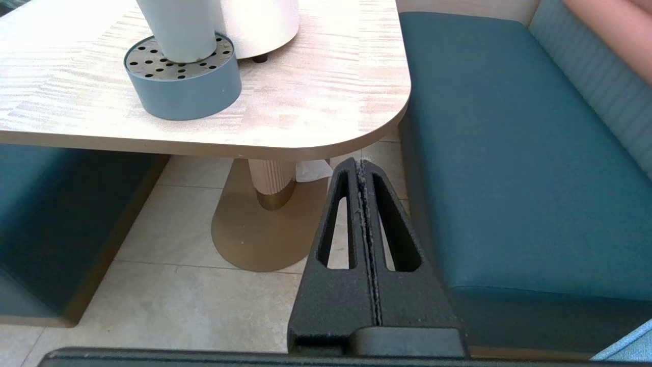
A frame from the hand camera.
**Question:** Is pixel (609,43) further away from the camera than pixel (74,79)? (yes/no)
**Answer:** yes

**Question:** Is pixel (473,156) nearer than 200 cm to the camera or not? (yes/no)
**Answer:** yes

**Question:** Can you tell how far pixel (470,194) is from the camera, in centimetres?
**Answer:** about 68.9 cm

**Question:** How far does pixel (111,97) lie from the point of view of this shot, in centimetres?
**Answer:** about 39.7 cm

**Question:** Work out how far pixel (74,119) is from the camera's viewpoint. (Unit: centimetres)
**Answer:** about 36.6 cm

